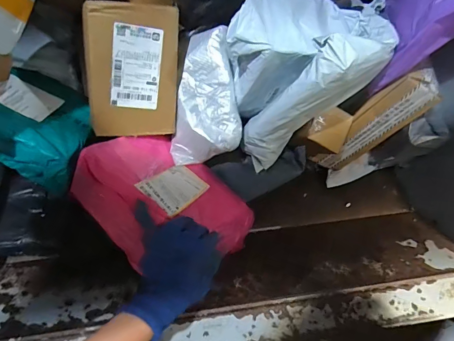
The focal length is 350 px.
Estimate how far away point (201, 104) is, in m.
0.601
